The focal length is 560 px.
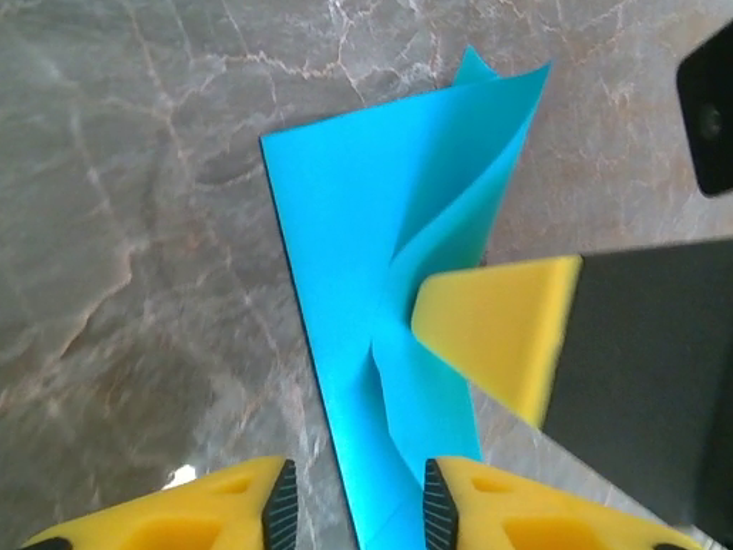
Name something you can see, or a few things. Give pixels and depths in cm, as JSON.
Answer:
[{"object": "paper plane", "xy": [360, 247], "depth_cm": 12.1}]

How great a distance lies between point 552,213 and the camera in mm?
193

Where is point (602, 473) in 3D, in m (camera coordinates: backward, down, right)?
(-0.109, 0.038, 0.046)

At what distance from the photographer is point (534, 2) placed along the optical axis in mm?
168

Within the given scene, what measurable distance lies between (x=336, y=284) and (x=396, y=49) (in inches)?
2.14

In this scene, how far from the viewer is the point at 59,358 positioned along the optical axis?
79 mm

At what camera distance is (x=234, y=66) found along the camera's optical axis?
95mm

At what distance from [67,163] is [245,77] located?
0.034m

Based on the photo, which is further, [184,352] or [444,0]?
[444,0]

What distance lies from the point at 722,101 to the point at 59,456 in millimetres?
172

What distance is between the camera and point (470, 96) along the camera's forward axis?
0.463 feet

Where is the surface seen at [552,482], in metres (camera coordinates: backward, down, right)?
(-0.220, 0.081, 0.073)

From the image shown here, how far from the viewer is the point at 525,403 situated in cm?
10.9

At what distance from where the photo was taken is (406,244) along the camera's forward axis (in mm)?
131

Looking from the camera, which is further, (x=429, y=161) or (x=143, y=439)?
(x=429, y=161)

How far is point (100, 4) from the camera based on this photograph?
0.078 m

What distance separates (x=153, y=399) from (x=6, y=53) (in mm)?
54

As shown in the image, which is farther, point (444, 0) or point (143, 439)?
point (444, 0)
